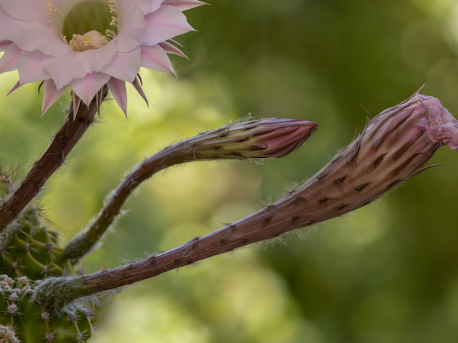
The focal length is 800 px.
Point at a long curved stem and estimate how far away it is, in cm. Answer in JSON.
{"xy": [190, 151], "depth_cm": 35.6}
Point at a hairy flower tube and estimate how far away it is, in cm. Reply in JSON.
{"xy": [305, 204], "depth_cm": 33.8}
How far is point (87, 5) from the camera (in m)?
0.37
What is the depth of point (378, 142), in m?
0.32
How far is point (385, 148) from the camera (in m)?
0.32
